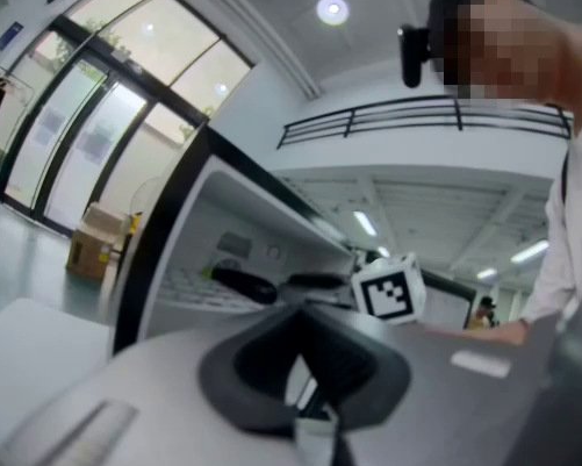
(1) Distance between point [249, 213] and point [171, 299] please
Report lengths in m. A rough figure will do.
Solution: 0.20 m
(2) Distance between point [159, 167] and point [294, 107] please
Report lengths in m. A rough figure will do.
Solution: 3.10 m
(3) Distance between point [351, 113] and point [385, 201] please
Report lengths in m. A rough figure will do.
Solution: 1.64 m
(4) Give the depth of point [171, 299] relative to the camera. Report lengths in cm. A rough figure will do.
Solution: 18 cm
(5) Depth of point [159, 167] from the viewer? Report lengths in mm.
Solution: 2279 mm
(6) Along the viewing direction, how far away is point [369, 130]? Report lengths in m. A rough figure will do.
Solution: 2.09 m
